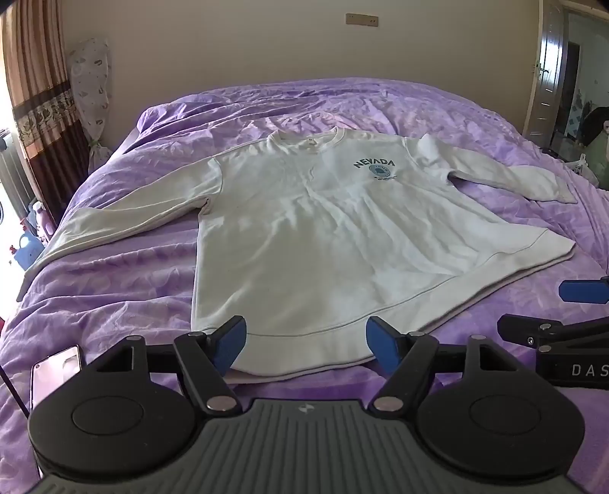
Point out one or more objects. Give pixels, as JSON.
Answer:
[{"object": "door", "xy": [548, 73]}]

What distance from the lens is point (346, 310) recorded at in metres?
0.286

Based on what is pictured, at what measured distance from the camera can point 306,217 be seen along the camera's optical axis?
43.1 centimetres

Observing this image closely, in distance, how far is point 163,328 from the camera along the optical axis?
24.0 centimetres

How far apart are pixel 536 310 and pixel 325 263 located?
25.0cm

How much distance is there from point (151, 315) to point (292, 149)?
49.0 centimetres

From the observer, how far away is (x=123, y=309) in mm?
254

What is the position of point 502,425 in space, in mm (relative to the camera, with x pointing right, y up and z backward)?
(46, -40, -45)

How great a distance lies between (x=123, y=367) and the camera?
75 mm

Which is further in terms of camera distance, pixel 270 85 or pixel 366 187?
pixel 270 85

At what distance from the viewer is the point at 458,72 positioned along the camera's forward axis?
177.1cm

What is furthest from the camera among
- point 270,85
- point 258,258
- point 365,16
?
point 365,16

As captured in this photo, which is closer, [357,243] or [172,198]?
[357,243]

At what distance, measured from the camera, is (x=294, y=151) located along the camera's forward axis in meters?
0.617

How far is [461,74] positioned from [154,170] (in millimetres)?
2453

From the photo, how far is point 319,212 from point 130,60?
198.3 centimetres

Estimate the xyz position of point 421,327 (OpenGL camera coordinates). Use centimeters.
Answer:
(10.2, -6.5, -22.9)

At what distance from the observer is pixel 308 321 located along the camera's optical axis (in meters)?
0.273
